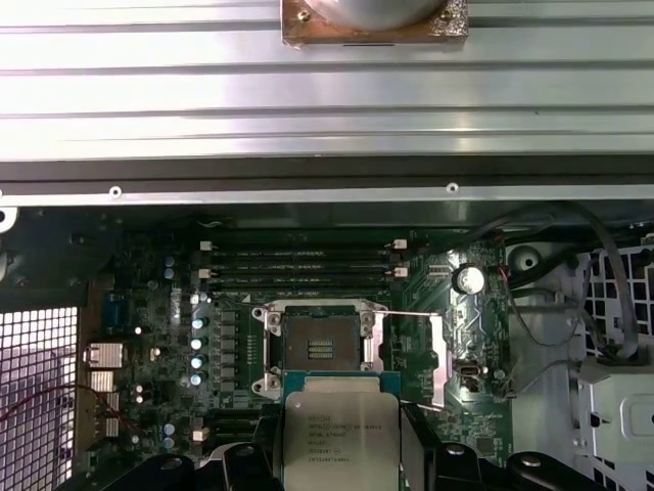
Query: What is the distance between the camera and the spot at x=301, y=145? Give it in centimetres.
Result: 34.3 cm.
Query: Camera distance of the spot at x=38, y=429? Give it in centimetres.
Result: 23.4 cm.
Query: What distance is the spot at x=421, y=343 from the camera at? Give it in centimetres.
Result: 30.5 cm.
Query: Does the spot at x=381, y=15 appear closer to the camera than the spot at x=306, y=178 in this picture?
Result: No.
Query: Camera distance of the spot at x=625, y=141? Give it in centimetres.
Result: 34.0 cm.
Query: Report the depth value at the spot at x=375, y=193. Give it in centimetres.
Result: 16.3 cm.
